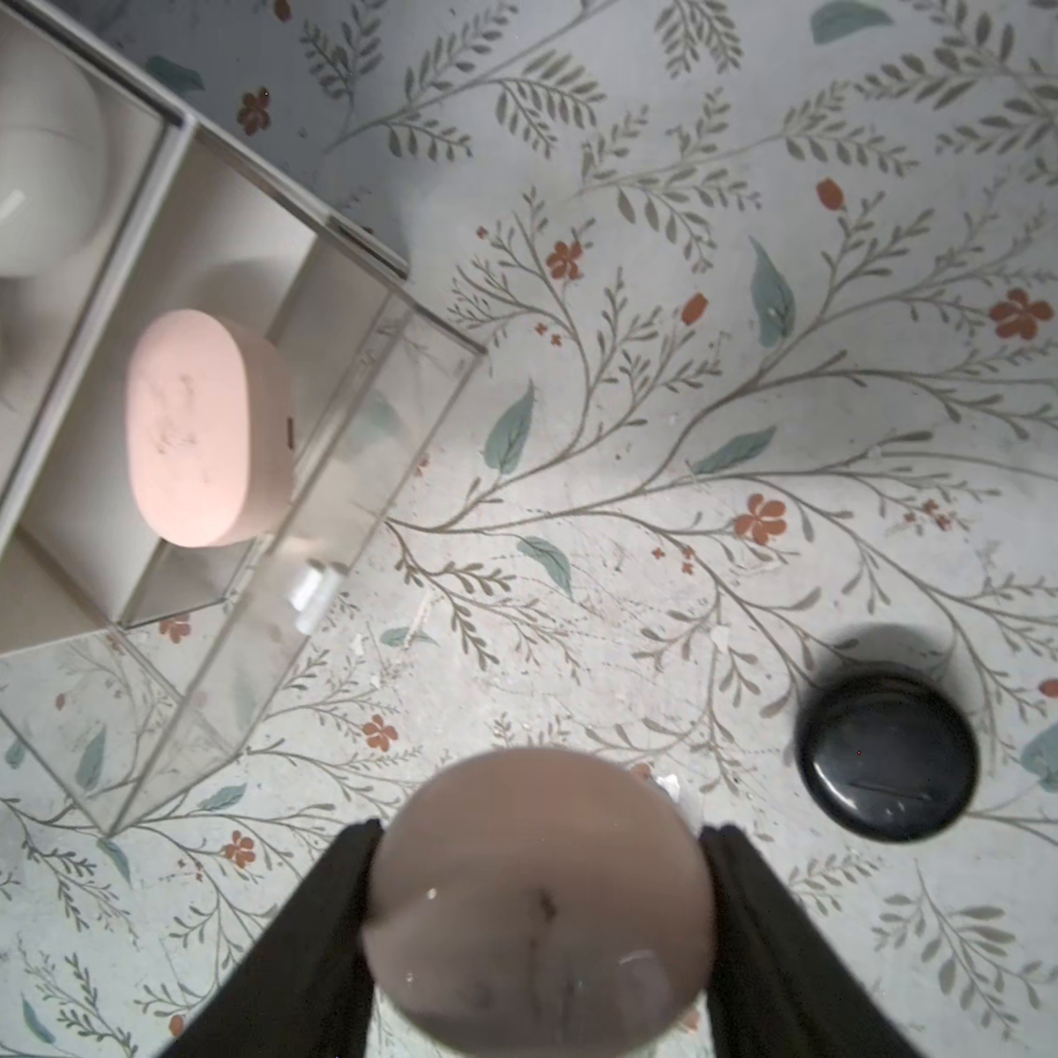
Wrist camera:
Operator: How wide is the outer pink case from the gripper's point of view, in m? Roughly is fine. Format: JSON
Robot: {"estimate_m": 0.04}
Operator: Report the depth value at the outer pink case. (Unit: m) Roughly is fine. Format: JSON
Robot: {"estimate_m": 0.16}
